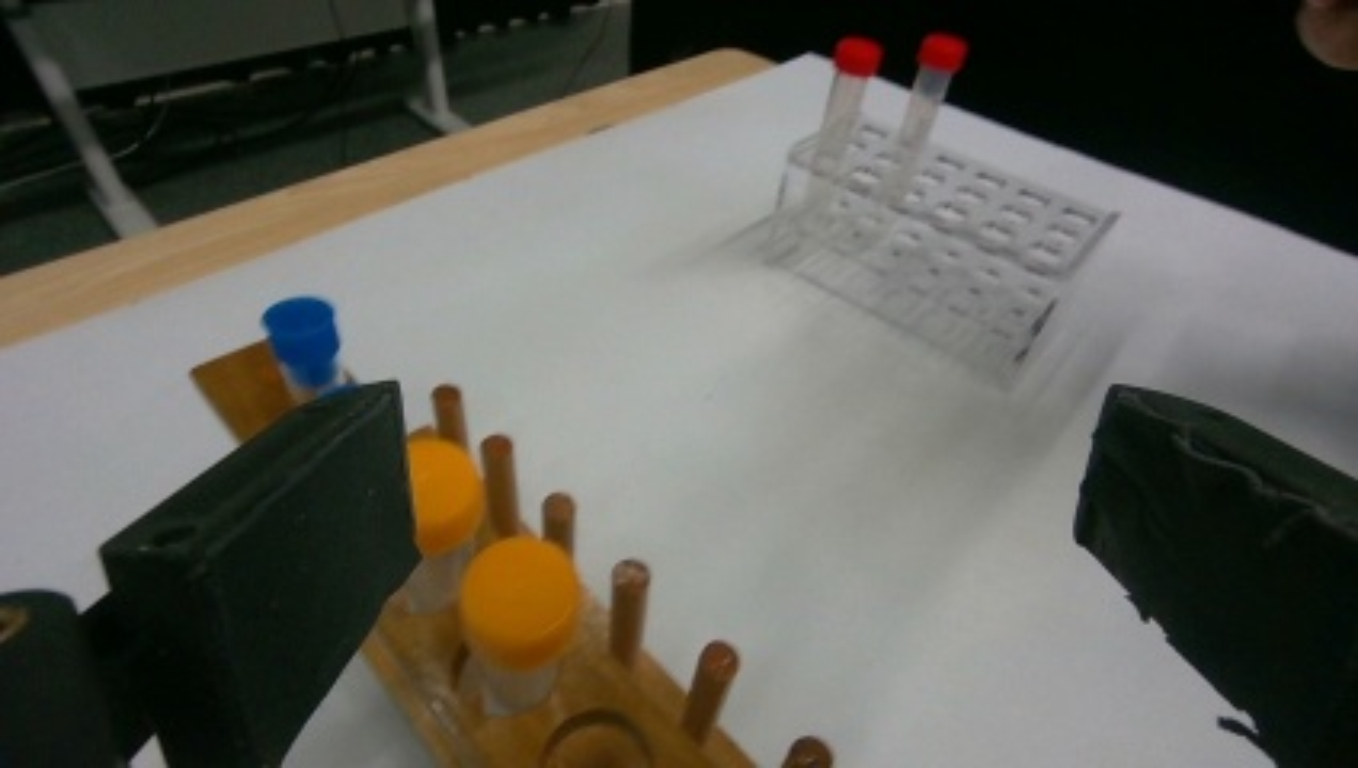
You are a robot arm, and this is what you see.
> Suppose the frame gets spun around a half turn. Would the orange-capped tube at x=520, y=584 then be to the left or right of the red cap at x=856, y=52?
right
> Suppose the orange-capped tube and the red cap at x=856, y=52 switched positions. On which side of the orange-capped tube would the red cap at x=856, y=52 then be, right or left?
left
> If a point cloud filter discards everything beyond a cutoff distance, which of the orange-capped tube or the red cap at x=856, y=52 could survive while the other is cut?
the orange-capped tube
